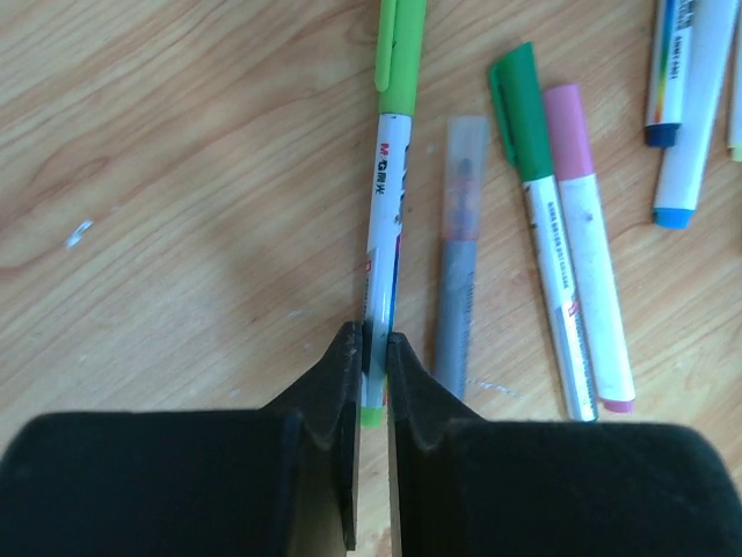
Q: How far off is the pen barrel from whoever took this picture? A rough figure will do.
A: 138 millimeters.
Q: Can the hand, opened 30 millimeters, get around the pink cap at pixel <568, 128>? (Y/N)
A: Y.
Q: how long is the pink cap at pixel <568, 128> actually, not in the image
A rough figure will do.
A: 31 millimeters.
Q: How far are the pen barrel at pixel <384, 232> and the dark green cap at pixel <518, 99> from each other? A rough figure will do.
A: 60 millimeters.
